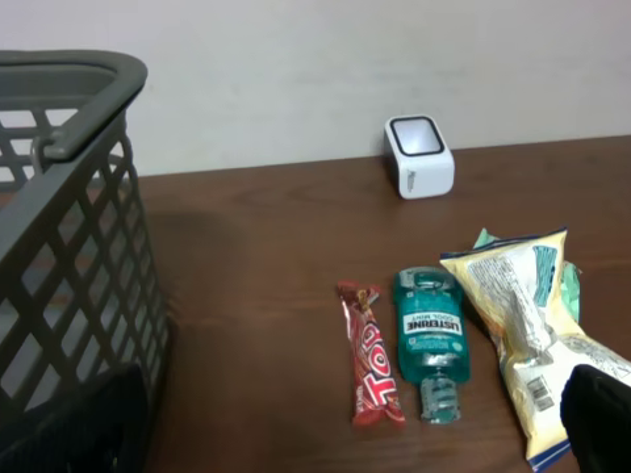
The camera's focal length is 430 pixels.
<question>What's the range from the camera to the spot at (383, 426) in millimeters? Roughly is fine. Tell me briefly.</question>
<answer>From where the picture was taken, the spot at (383, 426) is about 376 mm away.</answer>
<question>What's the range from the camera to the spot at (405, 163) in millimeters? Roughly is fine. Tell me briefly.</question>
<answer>From where the picture was taken, the spot at (405, 163) is about 619 mm away.</answer>
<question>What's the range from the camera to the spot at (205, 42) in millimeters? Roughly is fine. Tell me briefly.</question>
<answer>From where the picture was taken, the spot at (205, 42) is about 628 mm away.</answer>
